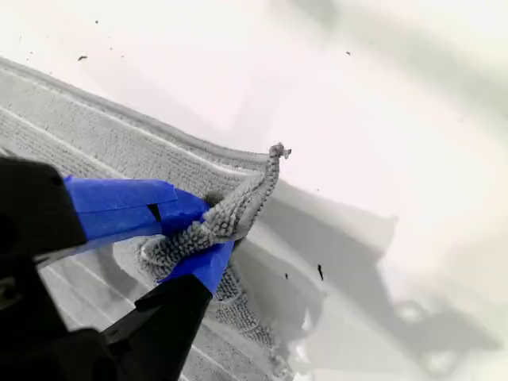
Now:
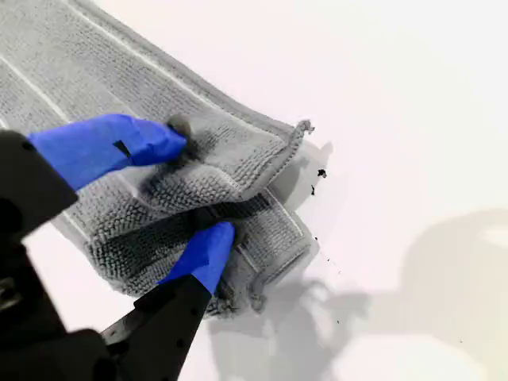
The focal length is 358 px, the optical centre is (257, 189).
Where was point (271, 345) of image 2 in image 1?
out of view
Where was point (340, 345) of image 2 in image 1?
out of view
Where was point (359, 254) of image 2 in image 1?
out of view
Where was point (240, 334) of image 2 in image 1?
out of view
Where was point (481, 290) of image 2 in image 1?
out of view
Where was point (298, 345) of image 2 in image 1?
out of view
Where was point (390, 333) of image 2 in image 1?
out of view
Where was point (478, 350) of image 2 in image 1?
out of view
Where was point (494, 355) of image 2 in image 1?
out of view
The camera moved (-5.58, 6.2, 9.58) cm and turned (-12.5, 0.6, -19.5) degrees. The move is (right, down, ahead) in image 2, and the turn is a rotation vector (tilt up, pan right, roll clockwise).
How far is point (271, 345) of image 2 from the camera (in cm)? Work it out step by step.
Same point in image 1: out of view, so can't triangulate
Depth ~ 17.4 cm
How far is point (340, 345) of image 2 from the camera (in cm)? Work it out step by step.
Same point in image 1: out of view, so can't triangulate
Depth ~ 15.7 cm
